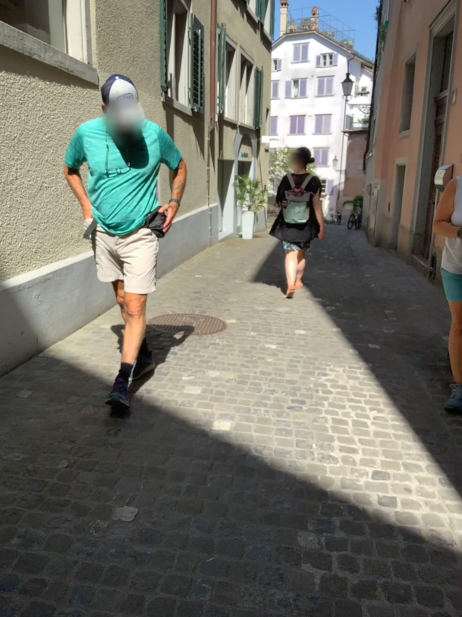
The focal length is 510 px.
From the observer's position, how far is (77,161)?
116 inches

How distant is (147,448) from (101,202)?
134 cm

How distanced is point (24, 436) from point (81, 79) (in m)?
2.94

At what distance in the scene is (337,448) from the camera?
8.49 feet

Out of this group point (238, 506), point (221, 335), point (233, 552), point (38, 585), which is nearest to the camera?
point (38, 585)

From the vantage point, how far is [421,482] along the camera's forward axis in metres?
2.33

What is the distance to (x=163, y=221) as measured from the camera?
301 centimetres

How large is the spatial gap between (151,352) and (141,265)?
2.90ft

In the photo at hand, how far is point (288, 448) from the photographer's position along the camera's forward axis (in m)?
2.57

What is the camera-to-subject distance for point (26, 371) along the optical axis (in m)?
3.31

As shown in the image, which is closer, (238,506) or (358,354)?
(238,506)

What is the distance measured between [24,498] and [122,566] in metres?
0.57

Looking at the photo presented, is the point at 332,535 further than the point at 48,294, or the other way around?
the point at 48,294

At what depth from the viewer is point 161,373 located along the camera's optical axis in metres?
3.40

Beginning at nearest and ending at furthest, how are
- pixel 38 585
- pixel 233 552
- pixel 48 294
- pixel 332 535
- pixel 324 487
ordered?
pixel 38 585
pixel 233 552
pixel 332 535
pixel 324 487
pixel 48 294

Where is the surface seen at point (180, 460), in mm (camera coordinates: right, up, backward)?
(-241, -718, -2408)

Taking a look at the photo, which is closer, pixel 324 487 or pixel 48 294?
pixel 324 487

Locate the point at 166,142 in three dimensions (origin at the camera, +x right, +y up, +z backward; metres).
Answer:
(-0.37, 0.93, -2.92)

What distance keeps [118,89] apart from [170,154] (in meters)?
0.47

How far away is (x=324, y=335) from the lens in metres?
4.36

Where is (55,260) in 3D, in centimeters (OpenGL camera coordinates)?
(-131, 34, -383)

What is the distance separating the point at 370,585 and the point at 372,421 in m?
1.24

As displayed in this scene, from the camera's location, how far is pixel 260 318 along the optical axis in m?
4.77
